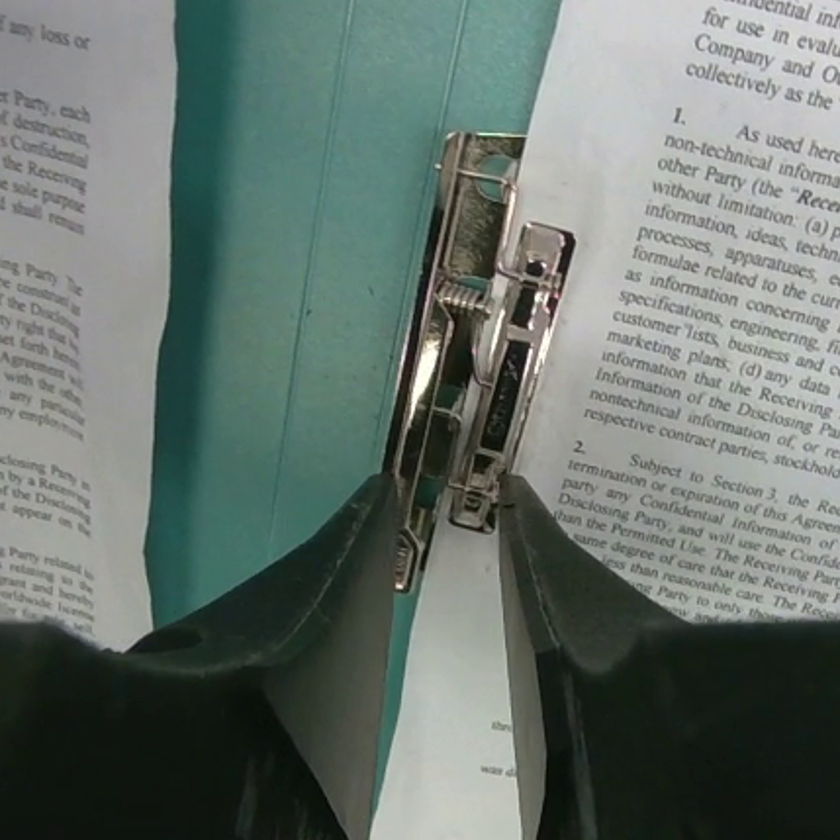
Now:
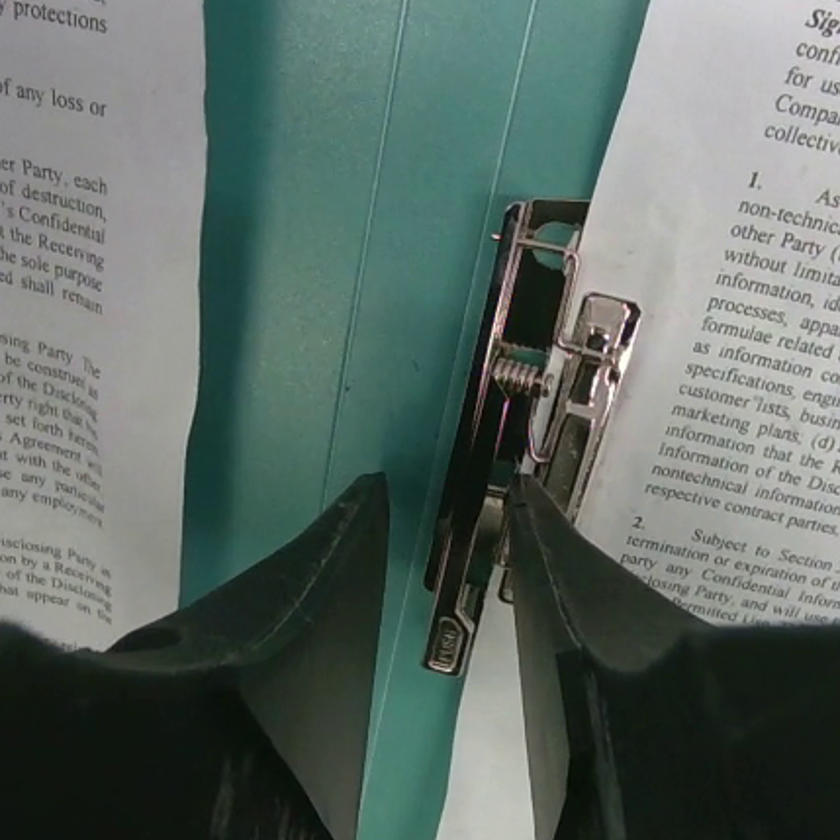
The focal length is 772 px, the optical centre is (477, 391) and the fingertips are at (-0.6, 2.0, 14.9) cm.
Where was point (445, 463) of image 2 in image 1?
[395, 386]
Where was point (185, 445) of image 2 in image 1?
[156, 359]
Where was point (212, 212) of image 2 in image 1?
[182, 137]
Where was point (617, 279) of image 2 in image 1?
[553, 208]
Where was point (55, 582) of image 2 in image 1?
[39, 497]
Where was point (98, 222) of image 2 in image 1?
[82, 148]
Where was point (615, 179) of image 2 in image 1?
[549, 114]
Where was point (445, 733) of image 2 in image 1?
[397, 646]
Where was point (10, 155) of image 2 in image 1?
[4, 87]
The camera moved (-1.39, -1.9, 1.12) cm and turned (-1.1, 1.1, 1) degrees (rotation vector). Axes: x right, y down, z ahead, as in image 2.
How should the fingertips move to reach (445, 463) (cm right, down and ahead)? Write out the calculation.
Match in image 1: (395, 386)
Lens distortion: small
Corrected for the turn = (395, 386) rotated by (1.1, -1.1, -1) degrees = (380, 373)
Shift in y = 373 - 463 = -90 px
Pixels from centre = 373 - 391 = -18 px
Depth = (focal length · move down - pixels from centre · move ahead) / shift = (772 · (-1.9) - (-18) · 1.12) / (-90) = (-1466.8 - (-20.16)) / (-90) = -1446.64 / (-90) = 16.1 cm
Right of the camera = (x - centre x) · depth / focal length = (445 - 477) · 16.1 / 772 = -0.7 cm
Down from the camera = (y - centre y) · depth / focal length = (463 - 391) · 16.1 / 772 = 1.5 cm
From the fingertips = (right, down, depth) - fingertips = (-0.7, 1.5, 16.1) - (-0.6, 2.0, 14.9) = (-0.1, -0.5, 1.2) cm
Is that point where the fingertips would close? maybe
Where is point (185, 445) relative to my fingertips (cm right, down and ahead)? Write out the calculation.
Match in image 1: (156, 359)
Lens distortion: small
Corrected for the turn = (156, 359) rotated by (1.1, -1.1, -1) degrees = (138, 350)
Shift in y = 350 - 445 = -95 px
Pixels from centre = 350 - 391 = -41 px
Depth = (focal length · move down - pixels from centre · move ahead) / shift = (772 · (-1.9) - (-41) · 1.12) / (-95) = (-1466.8 - (-45.92)) / (-95) = -1420.88 / (-95) = 15.0 cm
Right of the camera = (x - centre x) · depth / focal length = (185 - 477) · 15.0 / 772 = -5.7 cm
Down from the camera = (y - centre y) · depth / focal length = (445 - 391) · 15.0 / 772 = 1.0 cm
From the fingertips = (right, down, depth) - fingertips = (-5.7, 1.0, 15.0) - (-0.6, 2.0, 14.9) = (-5.1, -1.0, 0.1) cm
Is that point where the fingertips would close? no
